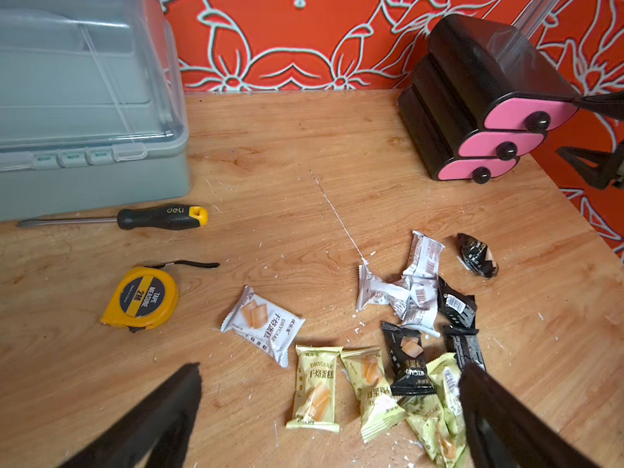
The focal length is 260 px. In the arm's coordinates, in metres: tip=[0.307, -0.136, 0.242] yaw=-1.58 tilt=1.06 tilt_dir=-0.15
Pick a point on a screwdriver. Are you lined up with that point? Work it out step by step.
Screwdriver: at (176, 217)
Spot straight below the gripper: (274, 395)
Offset right in the image ≈ -0.141 m
Offset up in the image ≈ 0.175 m
Image right, in the arm's axes = (cos(yaw), sin(yaw)) = (cos(-1.58), sin(-1.58)) = (-0.009, -1.000)
Image up, in the arm's axes = (-sin(yaw), cos(yaw)) = (1.000, -0.009)
Move = offset right · image right + offset up · image up = -0.141 · (-0.009, -1.000) + 0.175 · (1.000, -0.009) = (0.176, 0.139) m
Goal = tip + move = (0.307, -0.136) + (0.176, 0.139) = (0.483, 0.003) m
Distance to move = √(0.176² + 0.139²) = 0.224 m
Lined up (within 0.02 m)? 0.224 ≥ 0.02, so no
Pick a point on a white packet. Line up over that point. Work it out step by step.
White packet: at (259, 320)
Spot straight below the gripper: (274, 395)
Offset right in the image ≈ -0.026 m
Offset up in the image ≈ 0.067 m
Image right, in the arm's axes = (cos(yaw), sin(yaw)) = (cos(-1.58), sin(-1.58)) = (-0.009, -1.000)
Image up, in the arm's axes = (-sin(yaw), cos(yaw)) = (1.000, -0.009)
Move = offset right · image right + offset up · image up = -0.026 · (-0.009, -1.000) + 0.067 · (1.000, -0.009) = (0.067, 0.025) m
Goal = tip + move = (0.307, -0.136) + (0.067, 0.025) = (0.374, -0.111) m
Distance to move = √(0.067² + 0.025²) = 0.072 m
Lined up before moving (within 0.02 m)? 0.072 ≥ 0.02, so no
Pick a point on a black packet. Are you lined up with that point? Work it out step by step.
Black packet: at (475, 250)
Spot straight below the gripper: (274, 395)
Offset right in the image ≈ 0.296 m
Offset up in the image ≈ 0.187 m
Image right, in the arm's axes = (cos(yaw), sin(yaw)) = (cos(-1.58), sin(-1.58)) = (-0.009, -1.000)
Image up, in the arm's axes = (-sin(yaw), cos(yaw)) = (1.000, -0.009)
Move = offset right · image right + offset up · image up = 0.296 · (-0.009, -1.000) + 0.187 · (1.000, -0.009) = (0.184, -0.298) m
Goal = tip + move = (0.307, -0.136) + (0.184, -0.298) = (0.491, -0.434) m
Distance to move = √(0.184² + (-0.298)²) = 0.350 m
Lined up (within 0.02 m)? 0.350 ≥ 0.02, so no
